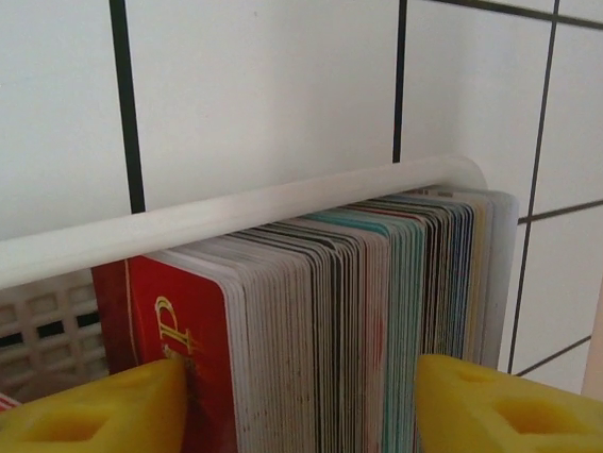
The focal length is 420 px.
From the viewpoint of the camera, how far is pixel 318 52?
140mm

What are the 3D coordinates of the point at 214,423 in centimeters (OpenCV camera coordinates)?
(-1.8, 4.0, 8.5)

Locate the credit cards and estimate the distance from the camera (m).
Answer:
(353, 325), 0.095 m

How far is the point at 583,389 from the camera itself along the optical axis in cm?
32.0

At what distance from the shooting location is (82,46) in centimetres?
10.3

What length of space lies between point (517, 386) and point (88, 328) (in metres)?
0.107

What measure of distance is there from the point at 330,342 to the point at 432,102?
121 mm

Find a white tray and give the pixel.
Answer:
(215, 219)

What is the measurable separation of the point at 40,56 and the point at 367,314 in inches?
3.90

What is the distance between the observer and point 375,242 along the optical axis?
92mm

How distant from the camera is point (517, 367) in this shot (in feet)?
0.846

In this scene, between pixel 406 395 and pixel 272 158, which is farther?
pixel 272 158

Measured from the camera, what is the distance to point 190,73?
4.67 inches

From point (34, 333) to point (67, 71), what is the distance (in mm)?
69

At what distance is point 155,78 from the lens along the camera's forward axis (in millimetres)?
114

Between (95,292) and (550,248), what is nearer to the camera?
(95,292)

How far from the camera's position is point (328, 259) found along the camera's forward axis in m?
0.086

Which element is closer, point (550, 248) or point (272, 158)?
point (272, 158)

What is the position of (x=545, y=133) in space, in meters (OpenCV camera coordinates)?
(0.127, -0.048, 0.221)
